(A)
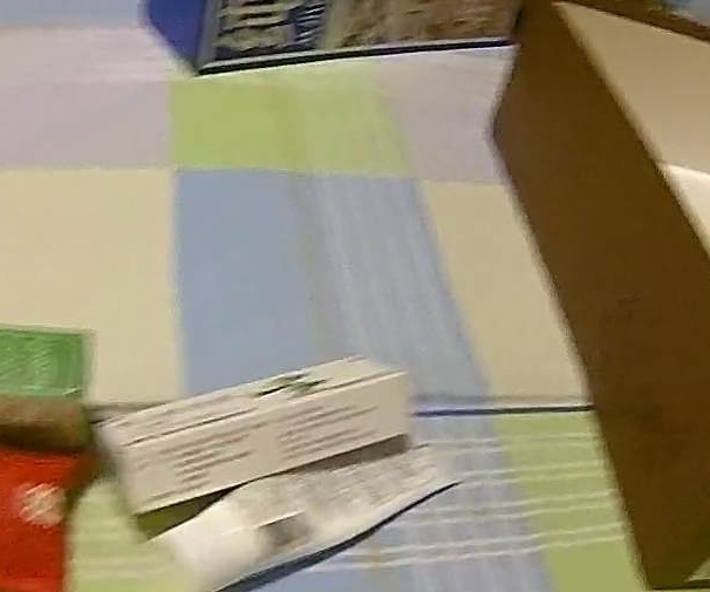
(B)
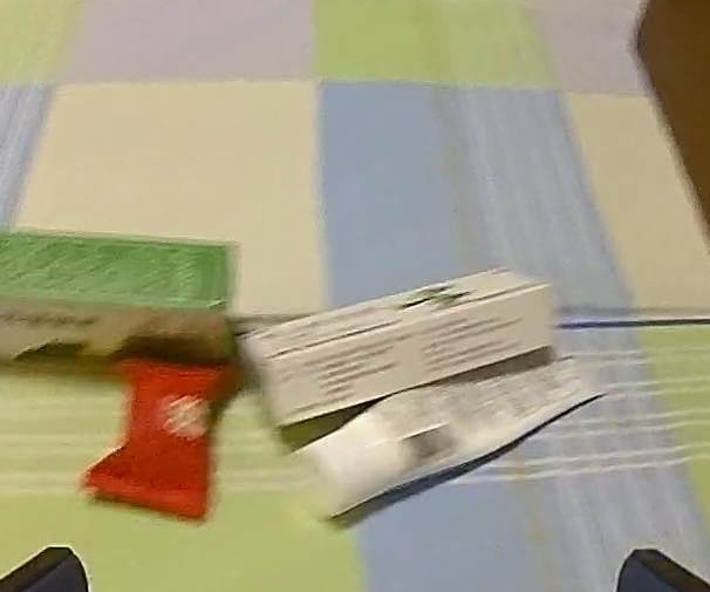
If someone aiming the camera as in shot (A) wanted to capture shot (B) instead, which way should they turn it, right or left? left
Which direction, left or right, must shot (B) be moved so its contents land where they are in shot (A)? left
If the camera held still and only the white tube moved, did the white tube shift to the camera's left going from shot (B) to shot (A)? yes
